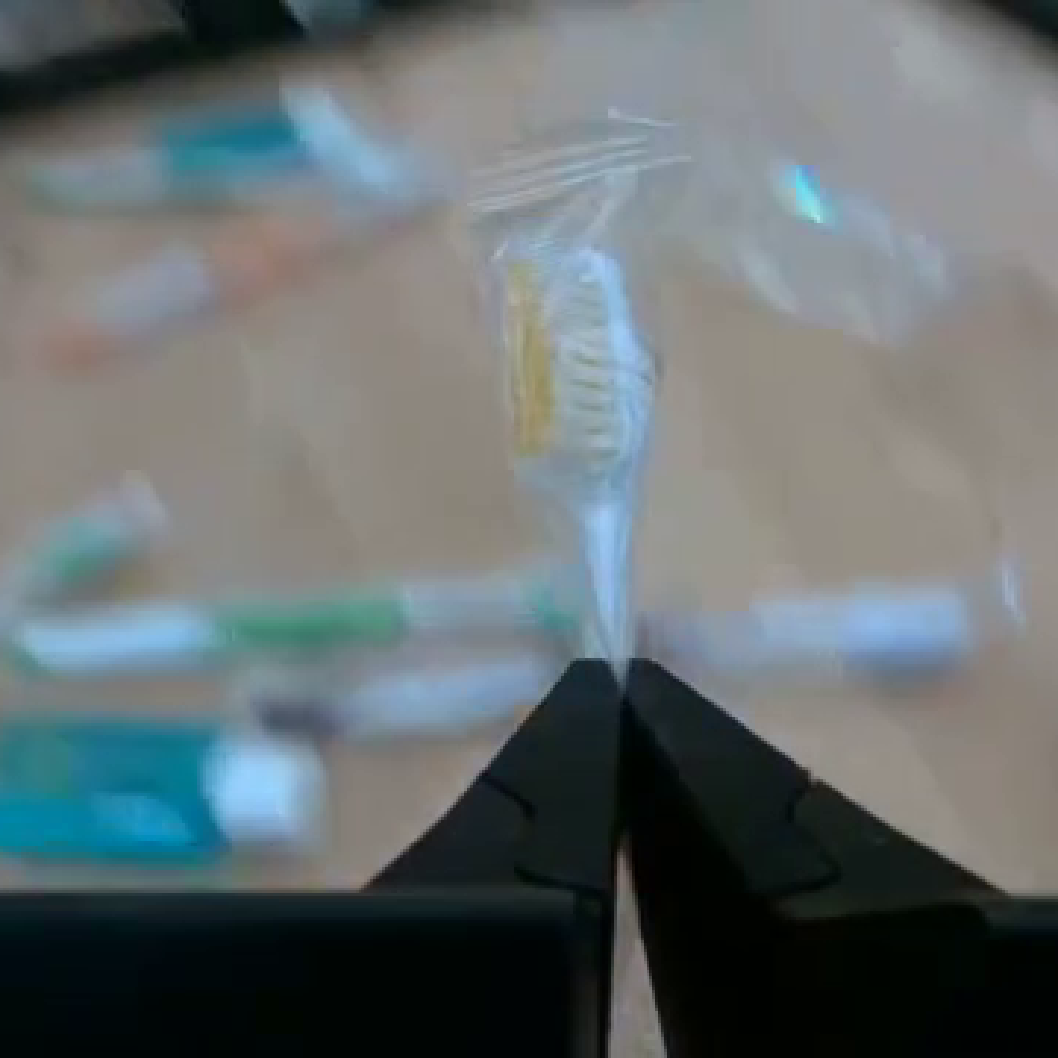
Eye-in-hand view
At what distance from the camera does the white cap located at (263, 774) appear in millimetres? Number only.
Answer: 235
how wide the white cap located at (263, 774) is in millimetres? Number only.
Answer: 30
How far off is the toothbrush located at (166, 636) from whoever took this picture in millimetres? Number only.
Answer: 287
